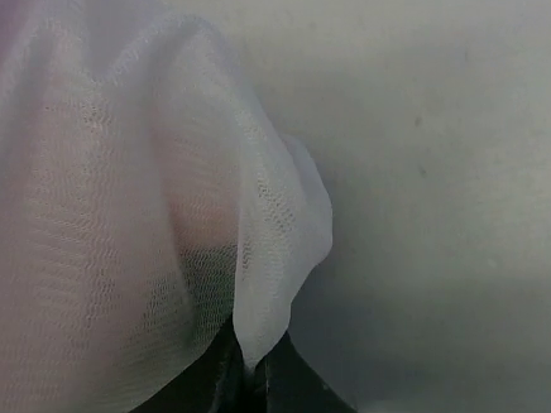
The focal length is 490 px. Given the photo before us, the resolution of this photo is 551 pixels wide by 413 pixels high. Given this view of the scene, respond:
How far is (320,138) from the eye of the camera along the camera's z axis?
196mm

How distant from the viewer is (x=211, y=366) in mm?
100

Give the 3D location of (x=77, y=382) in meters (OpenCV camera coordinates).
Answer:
(-0.054, 0.048, 0.133)

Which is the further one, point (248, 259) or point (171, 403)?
point (248, 259)

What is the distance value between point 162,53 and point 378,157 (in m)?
0.084

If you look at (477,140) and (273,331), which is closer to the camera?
(273,331)

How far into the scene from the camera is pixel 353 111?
191 mm

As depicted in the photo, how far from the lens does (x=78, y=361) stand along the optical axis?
133mm

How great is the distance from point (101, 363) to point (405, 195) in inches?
4.53

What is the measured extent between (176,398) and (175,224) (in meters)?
0.073

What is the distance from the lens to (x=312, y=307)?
0.623ft

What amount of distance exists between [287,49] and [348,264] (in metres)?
0.092

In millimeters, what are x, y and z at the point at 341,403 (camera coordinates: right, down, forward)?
(11, 34, 81)

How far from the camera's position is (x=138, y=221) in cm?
14.0

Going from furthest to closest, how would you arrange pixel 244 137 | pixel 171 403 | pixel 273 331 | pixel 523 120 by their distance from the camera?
pixel 523 120, pixel 244 137, pixel 273 331, pixel 171 403

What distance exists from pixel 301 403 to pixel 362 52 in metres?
0.147

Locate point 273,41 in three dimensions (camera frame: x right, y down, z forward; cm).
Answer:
(-0.1, -6.9, 21.1)

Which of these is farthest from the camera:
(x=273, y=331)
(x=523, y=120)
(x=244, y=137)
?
(x=523, y=120)

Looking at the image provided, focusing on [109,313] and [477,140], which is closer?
[109,313]

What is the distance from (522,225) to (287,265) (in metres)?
0.086

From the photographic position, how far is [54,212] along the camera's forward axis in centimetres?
13.2

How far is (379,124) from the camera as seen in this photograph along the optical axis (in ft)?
0.609

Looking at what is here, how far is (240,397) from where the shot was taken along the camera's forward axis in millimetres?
85
